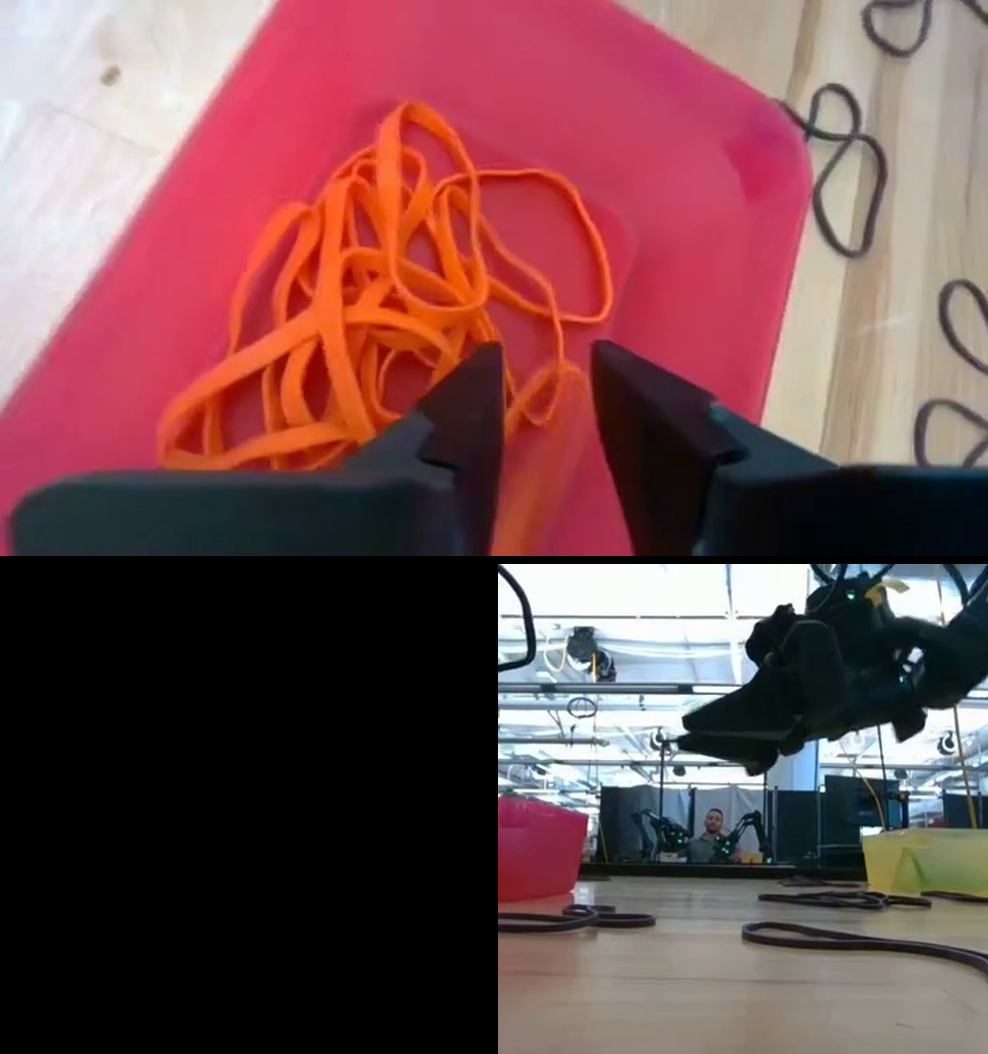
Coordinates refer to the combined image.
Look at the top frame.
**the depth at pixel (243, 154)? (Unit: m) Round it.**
0.15 m

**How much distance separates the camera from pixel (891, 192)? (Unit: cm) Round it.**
24 cm

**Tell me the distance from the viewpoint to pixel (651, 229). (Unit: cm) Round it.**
18 cm

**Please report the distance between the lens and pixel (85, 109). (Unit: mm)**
139 mm

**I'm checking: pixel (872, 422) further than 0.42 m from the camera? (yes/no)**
no

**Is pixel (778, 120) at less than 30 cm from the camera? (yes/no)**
yes

